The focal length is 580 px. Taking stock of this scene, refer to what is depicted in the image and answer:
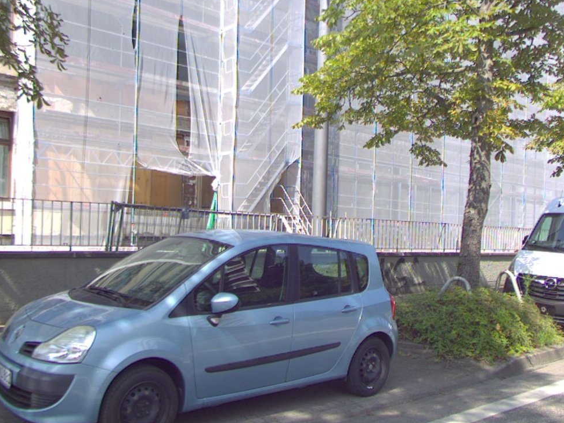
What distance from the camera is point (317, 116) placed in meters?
10.6

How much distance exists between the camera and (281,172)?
66.4 ft

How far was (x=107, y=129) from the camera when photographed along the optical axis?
18612mm

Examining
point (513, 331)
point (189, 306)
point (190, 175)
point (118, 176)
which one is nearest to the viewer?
point (189, 306)

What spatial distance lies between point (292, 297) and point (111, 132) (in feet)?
49.4

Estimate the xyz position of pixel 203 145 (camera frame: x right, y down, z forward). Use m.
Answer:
(-2.89, -2.32, 21.12)

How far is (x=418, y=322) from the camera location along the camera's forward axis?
8.21m

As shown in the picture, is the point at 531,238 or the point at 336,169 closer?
the point at 531,238

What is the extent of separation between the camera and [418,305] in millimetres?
8255

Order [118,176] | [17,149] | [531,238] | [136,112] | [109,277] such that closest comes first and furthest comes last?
[109,277]
[531,238]
[17,149]
[136,112]
[118,176]

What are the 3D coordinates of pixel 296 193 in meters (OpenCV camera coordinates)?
(0.51, -0.61, 21.07)

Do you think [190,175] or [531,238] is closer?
[531,238]

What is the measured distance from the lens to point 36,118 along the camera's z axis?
17.1 metres

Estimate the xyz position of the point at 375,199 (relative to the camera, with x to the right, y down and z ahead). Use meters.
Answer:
(4.32, -0.54, 27.15)

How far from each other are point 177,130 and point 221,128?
1.95m

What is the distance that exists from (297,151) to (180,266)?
1654cm

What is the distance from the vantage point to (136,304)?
14.2 ft

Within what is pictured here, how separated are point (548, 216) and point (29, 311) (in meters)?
9.78

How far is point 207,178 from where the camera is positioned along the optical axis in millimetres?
21175

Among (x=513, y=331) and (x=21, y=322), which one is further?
(x=513, y=331)

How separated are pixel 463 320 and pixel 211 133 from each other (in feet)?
48.8

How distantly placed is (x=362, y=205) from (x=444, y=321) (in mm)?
16471

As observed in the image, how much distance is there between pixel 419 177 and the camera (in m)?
27.0
